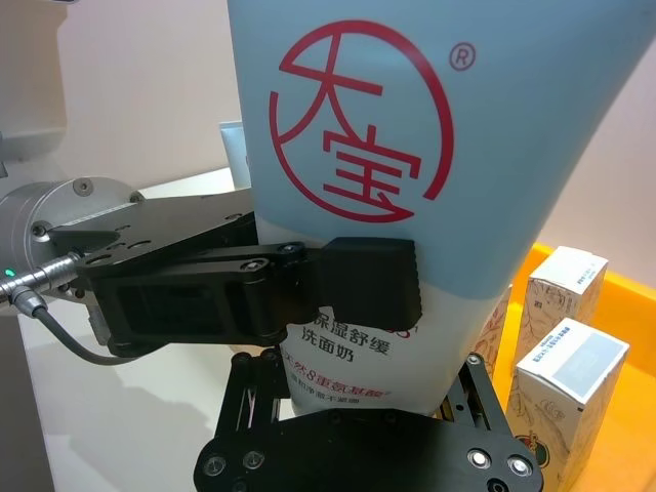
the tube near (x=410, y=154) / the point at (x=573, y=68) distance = 2.7 cm
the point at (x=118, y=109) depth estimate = 65.6 cm
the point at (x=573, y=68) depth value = 5.7 cm
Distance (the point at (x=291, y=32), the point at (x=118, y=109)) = 70.3 cm
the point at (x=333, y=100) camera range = 7.2 cm
